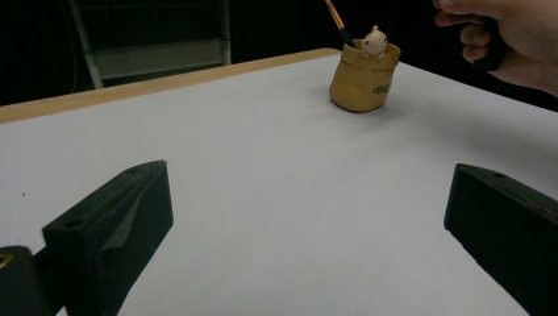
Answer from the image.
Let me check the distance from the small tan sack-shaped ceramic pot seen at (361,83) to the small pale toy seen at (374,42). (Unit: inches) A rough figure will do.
Estimated: 2 inches.
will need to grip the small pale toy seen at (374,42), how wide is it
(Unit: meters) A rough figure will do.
My estimate is 0.03 meters.
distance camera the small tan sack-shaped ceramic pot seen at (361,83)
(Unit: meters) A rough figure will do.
It's about 0.36 meters away.
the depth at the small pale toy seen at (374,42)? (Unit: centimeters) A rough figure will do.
Depth: 33 centimeters.
